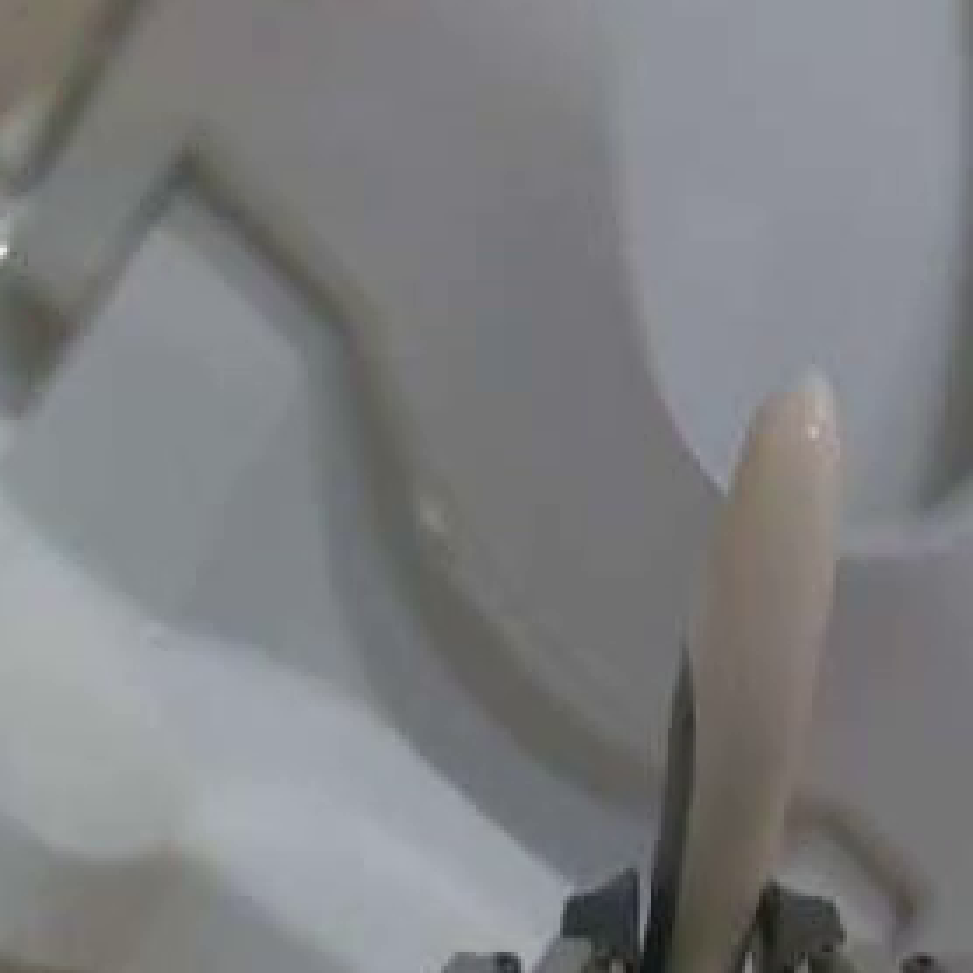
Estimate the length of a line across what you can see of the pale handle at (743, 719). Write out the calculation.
Physical span ≈ 1.6 cm
Opposite edges: (699, 711), (806, 731)
Span in pixels = sqrt((806 - 699)^2 + (731 - 711)^2) = 109 px
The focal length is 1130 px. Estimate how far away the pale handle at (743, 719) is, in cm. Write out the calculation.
Distance = focal length * physical span / span in pixels = 1130 * 1.6 / 109 = 16.6 cm
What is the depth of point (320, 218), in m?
0.310
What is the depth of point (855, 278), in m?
0.472
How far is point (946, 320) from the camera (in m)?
0.491
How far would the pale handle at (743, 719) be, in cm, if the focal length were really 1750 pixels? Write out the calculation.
Distance = focal length * physical span / span in pixels = 1750 * 1.6 / 109 = 25.7 cm
